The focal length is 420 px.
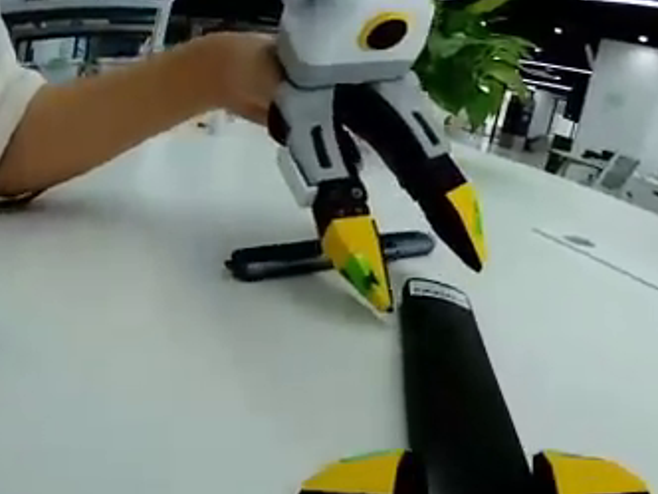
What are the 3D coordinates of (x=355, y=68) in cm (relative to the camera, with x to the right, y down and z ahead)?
(1.0, -9.8, 21.6)

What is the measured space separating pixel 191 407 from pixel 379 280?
106 mm

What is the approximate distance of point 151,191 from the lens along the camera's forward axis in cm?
37.8

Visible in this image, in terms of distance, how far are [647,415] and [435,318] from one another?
0.112m

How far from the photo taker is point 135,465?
0.109m

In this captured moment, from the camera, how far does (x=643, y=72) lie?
3.911 metres

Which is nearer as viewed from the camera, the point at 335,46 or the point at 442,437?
the point at 442,437

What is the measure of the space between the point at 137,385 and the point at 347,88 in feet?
0.630

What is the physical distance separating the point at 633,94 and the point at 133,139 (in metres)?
5.728

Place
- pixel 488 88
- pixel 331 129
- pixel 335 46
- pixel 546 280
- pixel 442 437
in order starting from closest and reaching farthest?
1. pixel 442 437
2. pixel 335 46
3. pixel 331 129
4. pixel 546 280
5. pixel 488 88

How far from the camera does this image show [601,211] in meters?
0.626

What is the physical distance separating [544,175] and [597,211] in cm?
34.8

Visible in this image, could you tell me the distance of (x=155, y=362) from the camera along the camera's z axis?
15.8 centimetres

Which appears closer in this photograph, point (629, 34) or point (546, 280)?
point (546, 280)

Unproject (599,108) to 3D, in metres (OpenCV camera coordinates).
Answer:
(3.350, -1.895, 4.347)

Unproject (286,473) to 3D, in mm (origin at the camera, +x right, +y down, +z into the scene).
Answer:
(-17, 68, 115)

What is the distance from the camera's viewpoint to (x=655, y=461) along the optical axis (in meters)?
0.110

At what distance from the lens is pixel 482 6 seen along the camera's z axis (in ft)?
1.965

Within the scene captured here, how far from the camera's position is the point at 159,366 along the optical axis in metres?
0.156

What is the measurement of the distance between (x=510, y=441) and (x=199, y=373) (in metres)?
0.118

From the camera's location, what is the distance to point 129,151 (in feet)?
1.834

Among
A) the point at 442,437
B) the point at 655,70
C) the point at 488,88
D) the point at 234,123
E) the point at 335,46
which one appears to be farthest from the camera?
the point at 655,70

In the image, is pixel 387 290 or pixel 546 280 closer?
pixel 387 290
